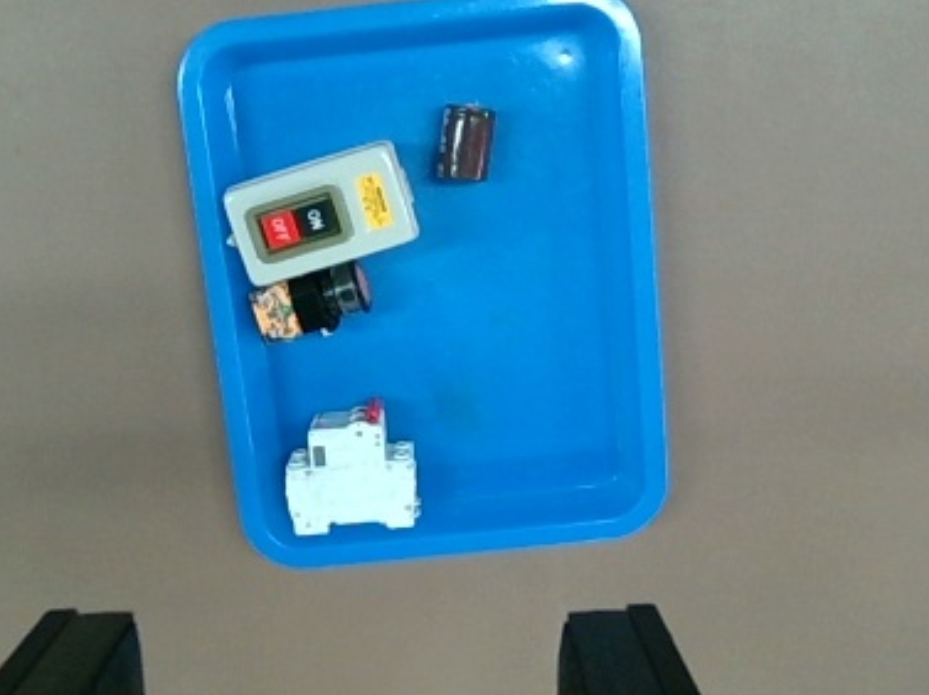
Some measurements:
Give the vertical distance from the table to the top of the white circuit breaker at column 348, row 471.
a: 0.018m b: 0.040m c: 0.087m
b
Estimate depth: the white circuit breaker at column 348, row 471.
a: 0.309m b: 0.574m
b
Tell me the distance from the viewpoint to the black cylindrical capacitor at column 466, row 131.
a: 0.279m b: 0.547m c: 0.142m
b
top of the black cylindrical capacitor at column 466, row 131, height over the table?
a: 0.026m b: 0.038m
a
